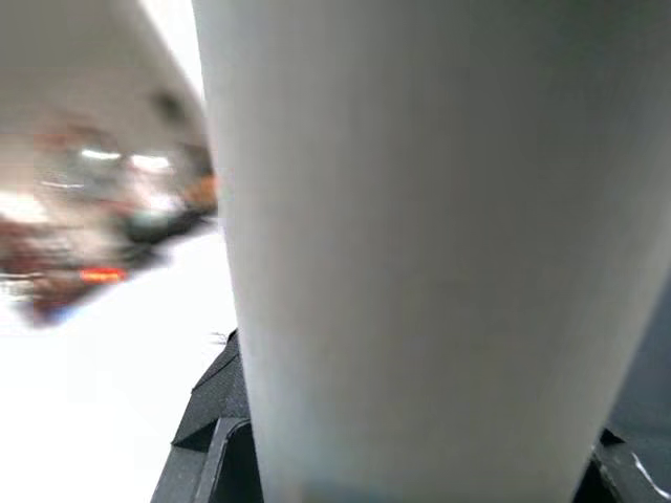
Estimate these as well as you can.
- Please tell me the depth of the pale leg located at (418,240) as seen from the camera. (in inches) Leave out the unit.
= 1.6
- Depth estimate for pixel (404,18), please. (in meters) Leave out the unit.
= 0.035
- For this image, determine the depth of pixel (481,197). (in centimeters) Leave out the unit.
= 3.9
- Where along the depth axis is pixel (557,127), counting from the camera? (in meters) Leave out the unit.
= 0.038
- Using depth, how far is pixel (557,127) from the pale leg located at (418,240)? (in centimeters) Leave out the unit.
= 1.6
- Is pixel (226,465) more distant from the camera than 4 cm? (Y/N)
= Y
